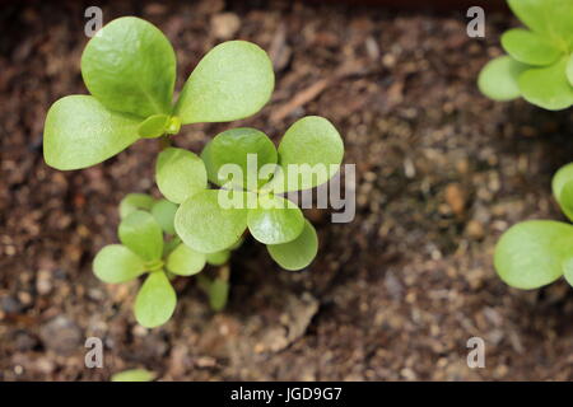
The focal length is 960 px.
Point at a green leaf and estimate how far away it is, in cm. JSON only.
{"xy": [227, 84], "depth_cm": 17.1}
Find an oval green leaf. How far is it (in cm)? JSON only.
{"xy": [130, 68], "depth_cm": 16.9}
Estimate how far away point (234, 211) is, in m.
0.174
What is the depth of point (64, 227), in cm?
22.6
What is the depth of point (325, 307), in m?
0.223
